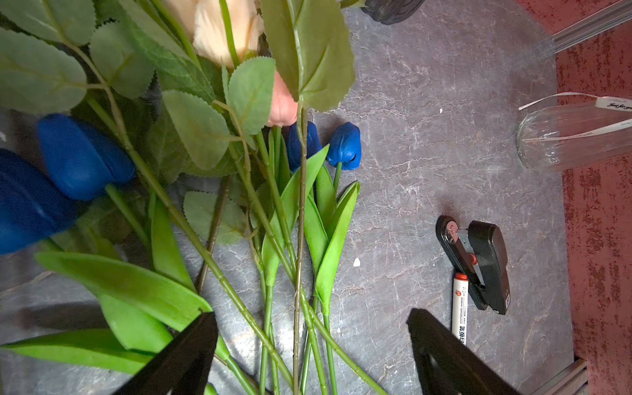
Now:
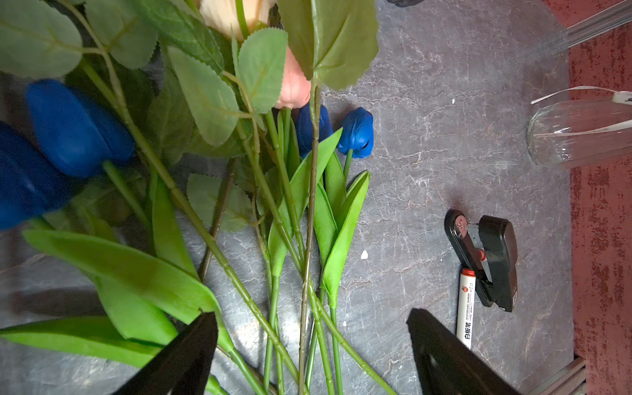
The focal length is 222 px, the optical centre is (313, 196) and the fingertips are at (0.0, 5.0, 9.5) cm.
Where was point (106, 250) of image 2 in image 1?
[108, 266]
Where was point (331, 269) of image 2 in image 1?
[323, 278]
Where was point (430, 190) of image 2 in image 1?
[420, 197]
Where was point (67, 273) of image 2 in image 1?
[72, 289]
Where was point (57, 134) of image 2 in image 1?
[64, 163]
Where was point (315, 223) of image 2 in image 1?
[307, 234]
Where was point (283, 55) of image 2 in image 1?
[271, 79]
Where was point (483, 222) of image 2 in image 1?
[472, 228]
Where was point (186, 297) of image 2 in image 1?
[183, 308]
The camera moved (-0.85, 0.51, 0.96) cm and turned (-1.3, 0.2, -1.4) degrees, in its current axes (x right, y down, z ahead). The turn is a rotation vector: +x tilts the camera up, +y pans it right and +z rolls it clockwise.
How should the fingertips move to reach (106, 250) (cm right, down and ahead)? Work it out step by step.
Same point in image 1: (108, 266)
Lens distortion: small
Without the rotation = (108, 266) rotated by (1.3, -0.2, 1.4) degrees = (106, 256)
Disparity in y = 256 - 250 = 6 px, too small to triangulate
Depth ~ 10.0 cm
Right of the camera = (x - centre x) * depth / focal length = (106 - 313) * 10.0 / 222 = -9.3 cm
Down from the camera = (y - centre y) * depth / focal length = (250 - 196) * 10.0 / 222 = 2.4 cm
From the fingertips = (right, down, depth) - fingertips = (-9.3, 2.4, 10.0) - (0.0, 5.0, 9.5) = (-9.3, -2.6, 0.5) cm
Would the fingertips close on that exact spot? no
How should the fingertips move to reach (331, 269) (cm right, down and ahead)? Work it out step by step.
Same point in image 1: (323, 278)
Lens distortion: small
Without the rotation = (323, 278) rotated by (1.3, -0.2, 1.4) degrees = (320, 273)
Disparity in x = 320 - 331 = -11 px
Pixels from centre = 320 - 313 = 7 px
Depth = (focal length * move right - pixels from centre * move ahead) / disparity = (222 * (-0.85) - 7 * 0.96) / (-11) = (-188.7 - 6.72) / (-11) = -195.42 / (-11) = 17.8 cm
Right of the camera ~ 1.5 cm
Down from the camera ~ 5.5 cm
From the fingertips = (right, down, depth) - fingertips = (1.5, 5.5, 17.8) - (0.0, 5.0, 9.5) = (1.5, 0.5, 8.3) cm
Would the fingertips close on that exact spot? no
